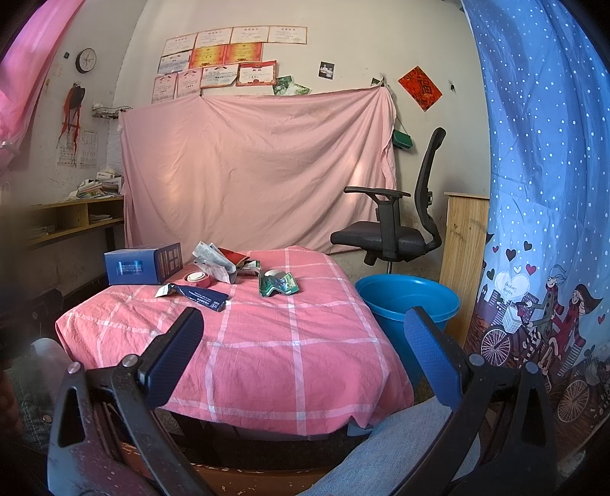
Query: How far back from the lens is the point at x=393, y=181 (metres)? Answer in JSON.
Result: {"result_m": 1.43}
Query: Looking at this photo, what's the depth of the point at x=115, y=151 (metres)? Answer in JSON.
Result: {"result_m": 1.23}
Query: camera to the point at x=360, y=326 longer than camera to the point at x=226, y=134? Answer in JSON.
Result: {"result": false}
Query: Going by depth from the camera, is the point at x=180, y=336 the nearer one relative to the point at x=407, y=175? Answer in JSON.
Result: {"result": true}
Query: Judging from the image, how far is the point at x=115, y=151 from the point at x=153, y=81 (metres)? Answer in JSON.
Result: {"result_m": 0.61}
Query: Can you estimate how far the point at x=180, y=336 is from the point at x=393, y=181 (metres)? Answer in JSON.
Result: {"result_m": 1.57}
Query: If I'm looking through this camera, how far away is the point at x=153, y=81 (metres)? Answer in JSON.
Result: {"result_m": 1.19}
